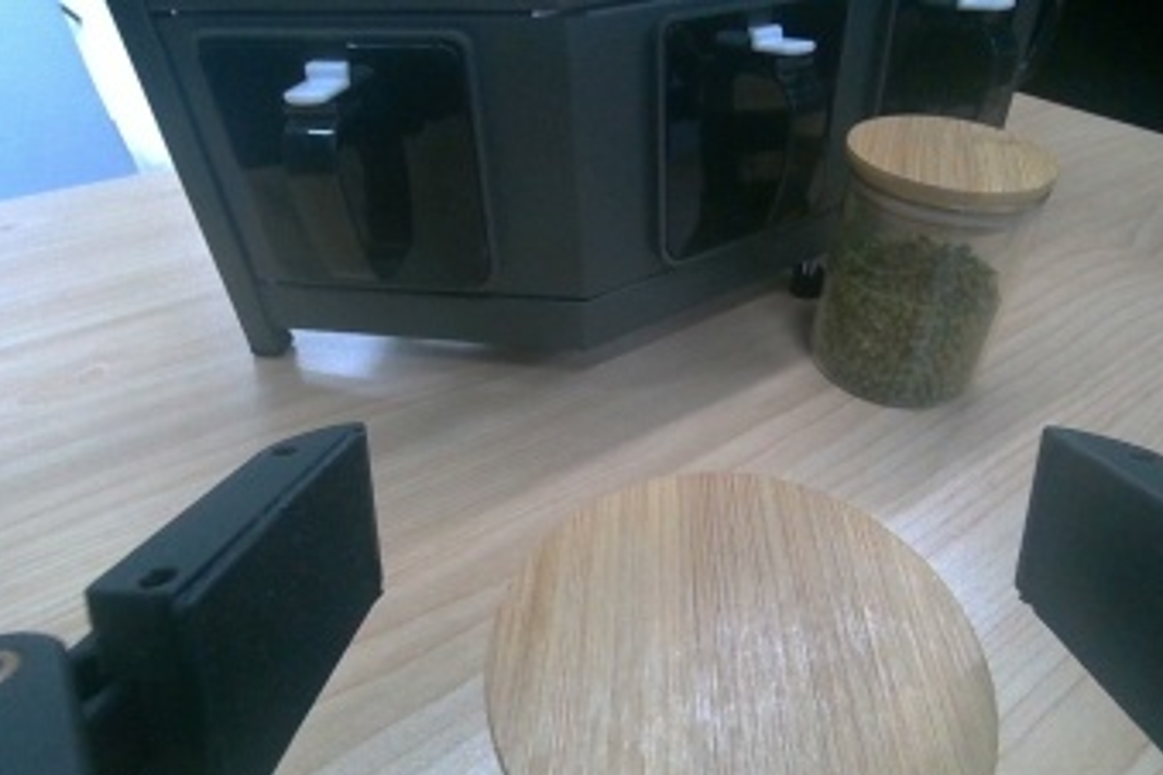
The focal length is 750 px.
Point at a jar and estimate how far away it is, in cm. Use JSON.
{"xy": [952, 190], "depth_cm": 22.2}
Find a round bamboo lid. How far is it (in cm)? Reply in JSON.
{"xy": [739, 670], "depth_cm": 9.9}
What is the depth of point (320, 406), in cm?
27.3
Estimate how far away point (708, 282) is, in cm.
29.0
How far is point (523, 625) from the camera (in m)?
0.104
